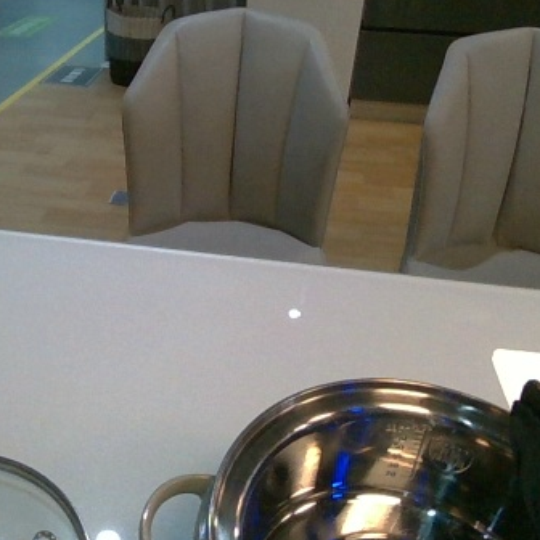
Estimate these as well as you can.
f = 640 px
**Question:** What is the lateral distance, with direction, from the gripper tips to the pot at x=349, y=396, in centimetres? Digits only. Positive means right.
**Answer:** 9.5

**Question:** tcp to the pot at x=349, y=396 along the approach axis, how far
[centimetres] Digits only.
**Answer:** 23.2

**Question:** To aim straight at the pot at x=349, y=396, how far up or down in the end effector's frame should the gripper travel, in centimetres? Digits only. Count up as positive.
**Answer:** -21.0

